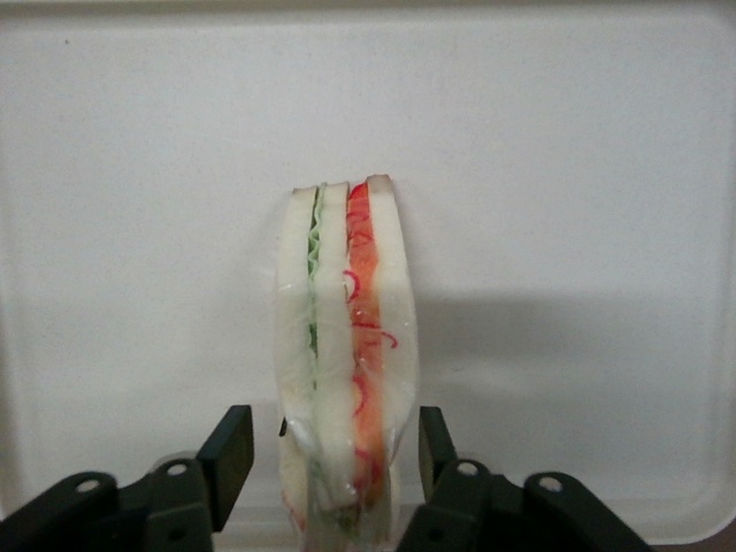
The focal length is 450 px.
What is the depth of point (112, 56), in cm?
20.2
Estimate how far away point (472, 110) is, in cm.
20.6
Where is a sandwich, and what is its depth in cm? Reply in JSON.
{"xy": [345, 345], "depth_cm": 14.8}
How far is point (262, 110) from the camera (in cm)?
20.6
